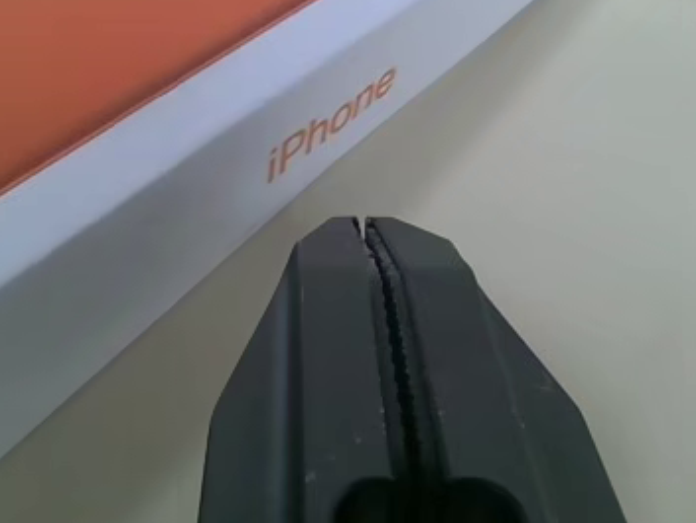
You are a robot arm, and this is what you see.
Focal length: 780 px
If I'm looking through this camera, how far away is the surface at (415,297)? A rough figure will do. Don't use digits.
seventy-four millimetres
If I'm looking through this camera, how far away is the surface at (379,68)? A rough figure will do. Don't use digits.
one hundred eighteen millimetres
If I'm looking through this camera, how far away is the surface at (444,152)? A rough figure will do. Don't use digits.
one hundred forty-one millimetres
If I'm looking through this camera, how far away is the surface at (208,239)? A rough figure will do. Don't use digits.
one hundred eight millimetres
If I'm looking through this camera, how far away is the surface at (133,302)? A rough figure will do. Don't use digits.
one hundred four millimetres
